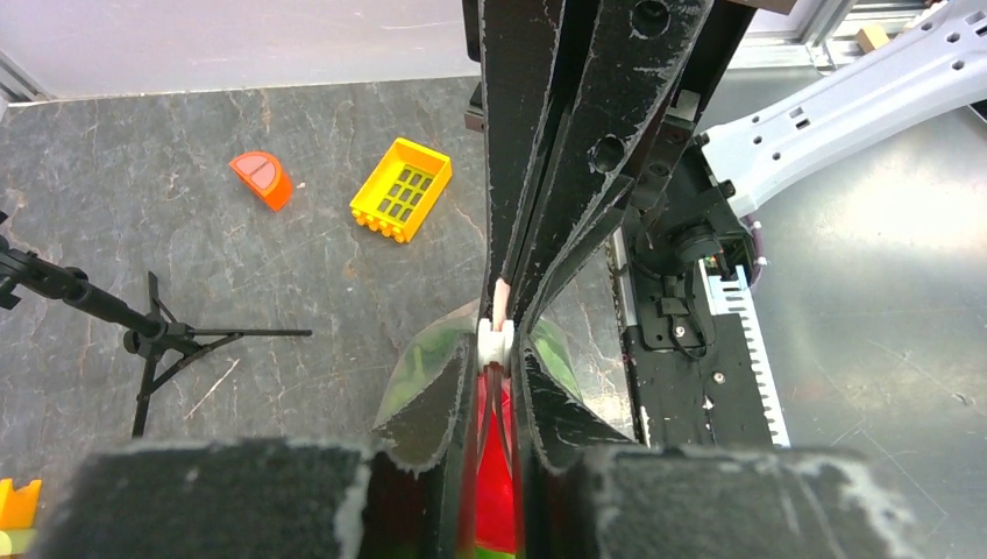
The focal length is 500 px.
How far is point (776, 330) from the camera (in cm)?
48.8
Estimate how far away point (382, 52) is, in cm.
62.6
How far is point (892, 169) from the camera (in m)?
0.560
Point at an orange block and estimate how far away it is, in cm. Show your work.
Pixel: (258, 168)
Opposite edges: (245, 154), (288, 200)
Span in the image = √((288 − 245)² + (200 − 154)²) = 63 px
Real span ≈ 6.5 cm
Depth = focal length × real span ÷ span in the image = 500 × 6.5 ÷ 63 = 51.6 cm
